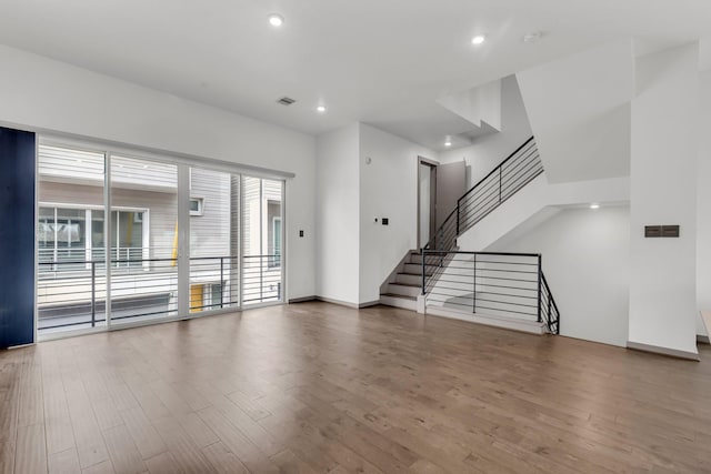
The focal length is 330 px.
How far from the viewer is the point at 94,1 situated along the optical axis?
2.86 metres

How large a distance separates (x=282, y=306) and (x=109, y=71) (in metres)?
4.18

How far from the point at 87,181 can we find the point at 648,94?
6.72m

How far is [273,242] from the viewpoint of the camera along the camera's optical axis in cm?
609

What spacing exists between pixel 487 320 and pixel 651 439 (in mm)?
2724

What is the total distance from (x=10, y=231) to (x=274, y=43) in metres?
3.56

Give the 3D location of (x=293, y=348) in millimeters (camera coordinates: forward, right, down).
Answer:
(3727, -698, 1257)

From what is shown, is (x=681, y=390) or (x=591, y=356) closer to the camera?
(x=681, y=390)

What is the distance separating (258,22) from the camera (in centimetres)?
312

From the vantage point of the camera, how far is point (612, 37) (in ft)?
10.8

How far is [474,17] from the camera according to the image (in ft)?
9.91

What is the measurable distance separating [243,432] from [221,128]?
4591mm

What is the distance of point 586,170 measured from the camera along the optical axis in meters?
4.61

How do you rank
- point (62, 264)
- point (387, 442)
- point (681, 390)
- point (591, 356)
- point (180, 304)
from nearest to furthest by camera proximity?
point (387, 442), point (681, 390), point (591, 356), point (62, 264), point (180, 304)

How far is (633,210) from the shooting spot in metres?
3.67

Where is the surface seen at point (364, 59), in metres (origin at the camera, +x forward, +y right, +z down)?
(3.78, 0.11, -2.04)

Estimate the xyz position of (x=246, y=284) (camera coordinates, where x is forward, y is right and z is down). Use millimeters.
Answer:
(5727, -1903, 831)

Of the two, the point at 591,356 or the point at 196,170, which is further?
the point at 196,170

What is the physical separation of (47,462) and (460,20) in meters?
4.40

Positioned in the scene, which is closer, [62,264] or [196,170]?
[62,264]

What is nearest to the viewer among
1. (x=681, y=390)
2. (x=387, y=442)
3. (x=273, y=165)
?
(x=387, y=442)

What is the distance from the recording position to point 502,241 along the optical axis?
615cm

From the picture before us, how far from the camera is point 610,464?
181 cm
